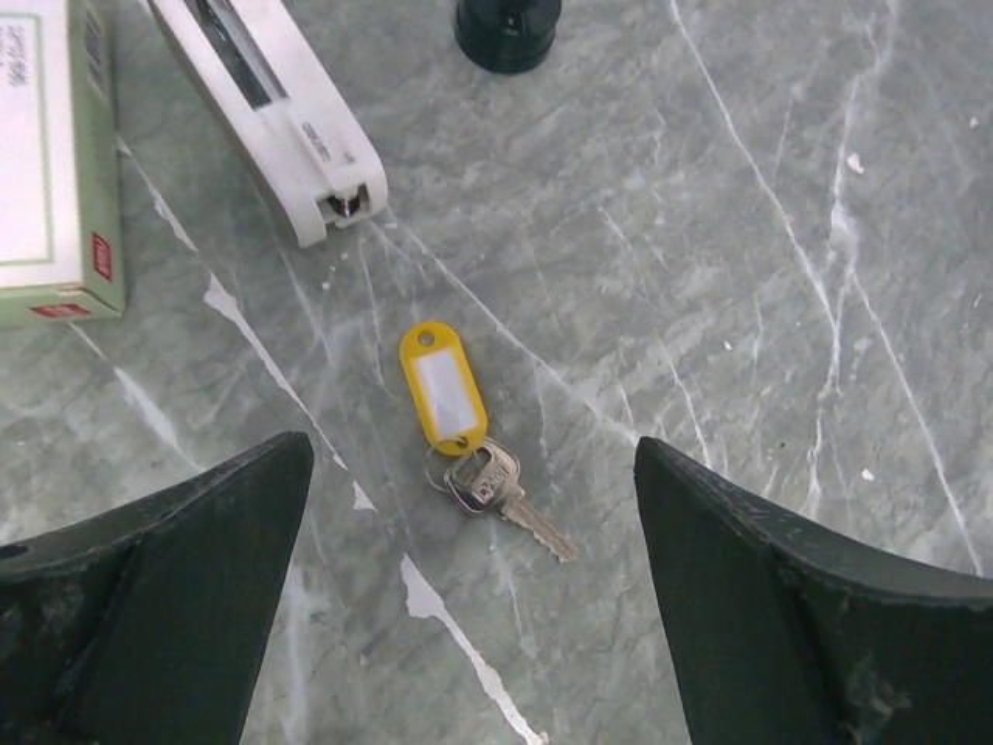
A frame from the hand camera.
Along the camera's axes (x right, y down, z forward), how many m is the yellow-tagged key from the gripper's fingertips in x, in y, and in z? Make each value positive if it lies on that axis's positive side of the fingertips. -0.023, -0.026, 0.063
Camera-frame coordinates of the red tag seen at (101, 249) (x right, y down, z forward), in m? -0.120, -0.039, 0.184
